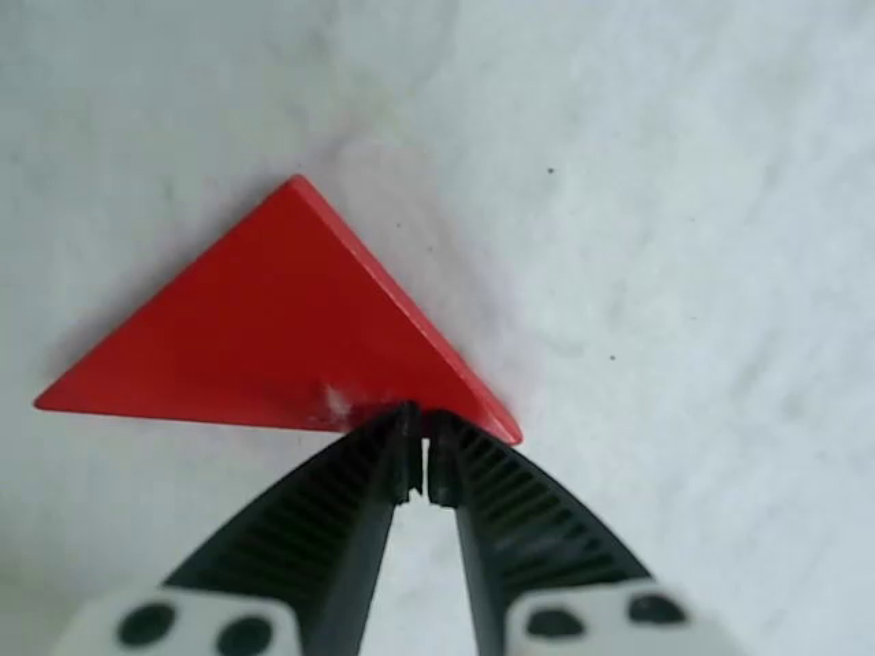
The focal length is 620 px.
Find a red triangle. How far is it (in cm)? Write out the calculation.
Position in the image: (274, 330)
Opposite edges: (277, 426), (296, 177)
Size in pixels = √((296 − 277)² + (426 − 177)²) = 250 px
Real size ≈ 4.8 cm
Distance = focal length × real size ÷ size in pixels = 620 × 4.8 ÷ 250 = 11.9 cm
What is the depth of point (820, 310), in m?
0.127
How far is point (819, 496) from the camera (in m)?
0.141
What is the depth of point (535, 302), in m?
0.124
